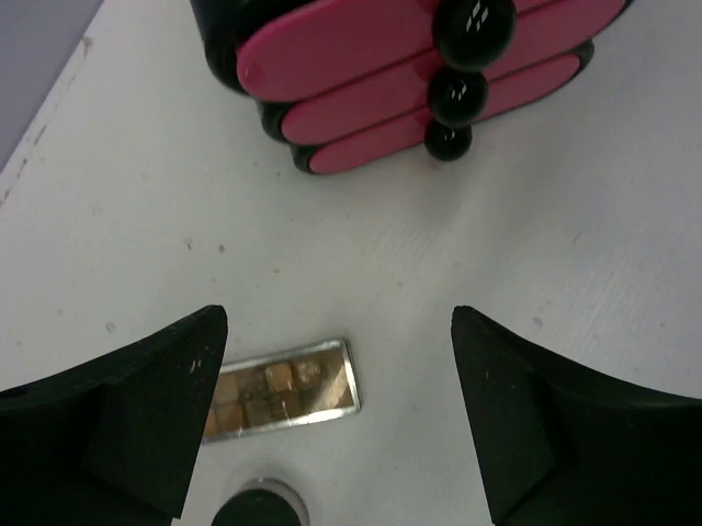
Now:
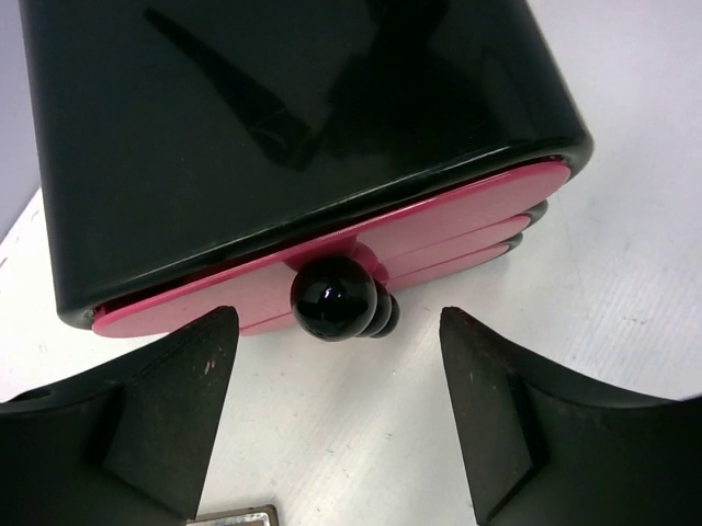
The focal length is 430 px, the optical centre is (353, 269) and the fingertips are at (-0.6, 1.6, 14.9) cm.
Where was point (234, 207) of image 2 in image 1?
out of view
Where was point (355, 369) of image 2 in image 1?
[420, 208]
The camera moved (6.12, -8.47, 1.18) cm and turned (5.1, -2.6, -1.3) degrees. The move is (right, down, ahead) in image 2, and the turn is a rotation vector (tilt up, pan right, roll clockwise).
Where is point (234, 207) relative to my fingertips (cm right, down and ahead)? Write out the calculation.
Same point in image 1: out of view, so can't triangulate
Estimated depth ≈ 13.0 cm
Right of the camera = (x - centre x) · depth / focal length = (234 - 353) · 13.0 / 430 = -3.6 cm
Down from the camera = (y - centre y) · depth / focal length = (207 - 269) · 13.0 / 430 = -1.9 cm
Offset = (right, down, depth) - fingertips = (-3.6, -1.9, 13.0) - (-0.6, 1.6, 14.9) = (-3.0, -3.5, -1.9) cm
Is that point where the fingertips would close? no
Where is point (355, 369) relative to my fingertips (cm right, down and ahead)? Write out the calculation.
Same point in image 1: (420, 208)
Lens distortion: small
With the camera's turn undone = (420, 208) rotated by (-5.1, 2.6, 1.3) degrees = (440, 248)
Disparity in y = 248 - 369 = -121 px
Pixels from centre = 248 - 269 = -21 px
Depth = (focal length · move down - pixels from centre · move ahead) / disparity = (430 · (-8.47) - (-21) · 1.18) / (-121) = (-3642.1 - (-24.78)) / (-121) = -3617.32 / (-121) = 29.9 cm
Right of the camera = (x - centre x) · depth / focal length = (355 - 353) · 29.9 / 430 = 0.1 cm
Down from the camera = (y - centre y) · depth / focal length = (369 - 269) · 29.9 / 430 = 7.0 cm
Offset = (right, down, depth) - fingertips = (0.1, 7.0, 29.9) - (-0.6, 1.6, 14.9) = (0.7, 5.4, 15.0) cm
Is that point where the fingertips would close? no
